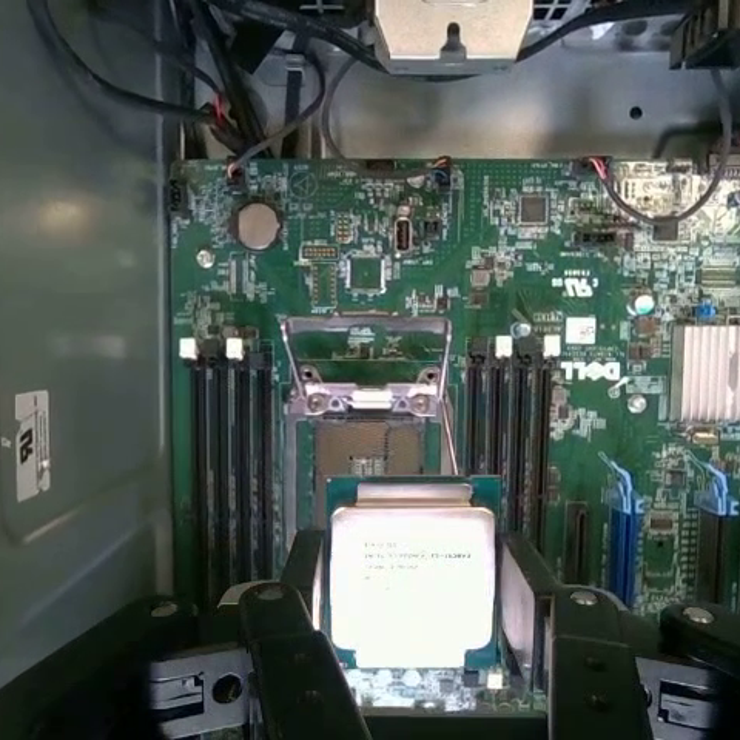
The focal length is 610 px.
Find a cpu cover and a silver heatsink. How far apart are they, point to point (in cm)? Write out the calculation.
Cpu cover: pixel (369, 350), depth ~ 27.4 cm
Silver heatsink: pixel (726, 370), depth ~ 25.6 cm
Difference across the image ~ 15.2 cm
Depth difference = 27.4 - 25.6 = 1.8 cm
Total distance = sqrt(difference across the image**2 + depth difference**2) = sqrt(15.2**2 + 1.8**2) = 15.3 cm
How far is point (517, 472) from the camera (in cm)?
27.1
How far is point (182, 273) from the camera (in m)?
0.28
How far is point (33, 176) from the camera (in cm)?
16.5
